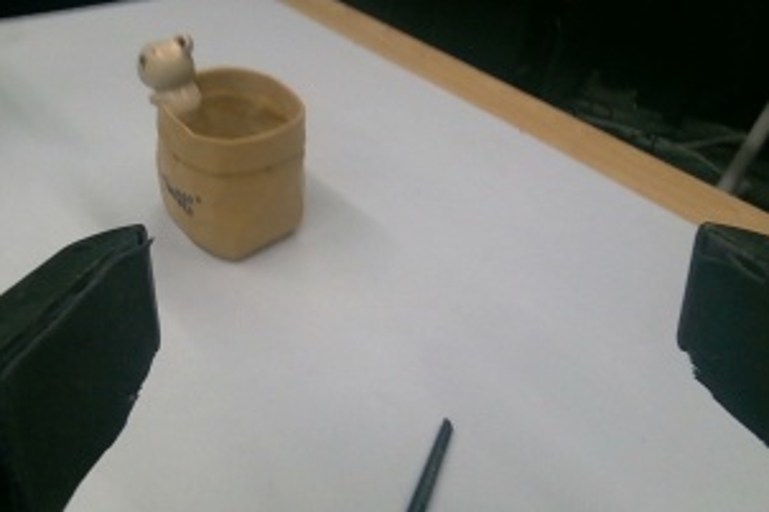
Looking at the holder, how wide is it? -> 3.1 inches.
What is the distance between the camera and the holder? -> 10.1 inches.
